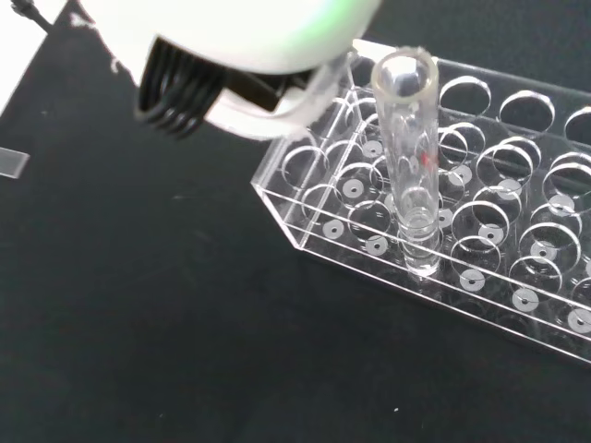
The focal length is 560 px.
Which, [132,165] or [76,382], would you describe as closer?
[76,382]

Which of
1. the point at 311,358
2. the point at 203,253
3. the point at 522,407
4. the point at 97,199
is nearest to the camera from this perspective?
the point at 522,407

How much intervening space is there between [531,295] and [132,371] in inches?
7.71

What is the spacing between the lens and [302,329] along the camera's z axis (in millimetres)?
275

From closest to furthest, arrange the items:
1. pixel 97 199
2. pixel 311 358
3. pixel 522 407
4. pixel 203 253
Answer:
pixel 522 407, pixel 311 358, pixel 203 253, pixel 97 199

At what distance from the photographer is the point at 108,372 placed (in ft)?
0.954

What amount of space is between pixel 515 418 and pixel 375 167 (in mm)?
132

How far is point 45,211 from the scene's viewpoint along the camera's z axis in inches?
13.27

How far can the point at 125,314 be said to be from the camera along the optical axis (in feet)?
0.986

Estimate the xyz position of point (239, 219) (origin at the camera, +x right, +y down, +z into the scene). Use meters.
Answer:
(-0.032, -0.002, 0.306)

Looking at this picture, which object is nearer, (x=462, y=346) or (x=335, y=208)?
(x=462, y=346)

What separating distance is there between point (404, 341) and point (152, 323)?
12.9cm

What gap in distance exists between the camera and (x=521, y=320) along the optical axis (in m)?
0.253

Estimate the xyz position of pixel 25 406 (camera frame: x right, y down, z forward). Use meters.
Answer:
(-0.141, 0.096, 0.294)

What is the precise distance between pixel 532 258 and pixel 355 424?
109 mm

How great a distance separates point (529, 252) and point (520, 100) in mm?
84

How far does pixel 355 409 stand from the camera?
0.257m

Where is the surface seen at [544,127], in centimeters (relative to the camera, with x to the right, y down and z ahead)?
(12.2, -4.7, 28.3)

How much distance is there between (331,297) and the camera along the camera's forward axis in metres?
0.278

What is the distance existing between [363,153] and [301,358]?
10.8 centimetres

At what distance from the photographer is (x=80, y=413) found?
0.286 meters

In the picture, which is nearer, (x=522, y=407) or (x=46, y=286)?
(x=522, y=407)

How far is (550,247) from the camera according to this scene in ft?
0.847
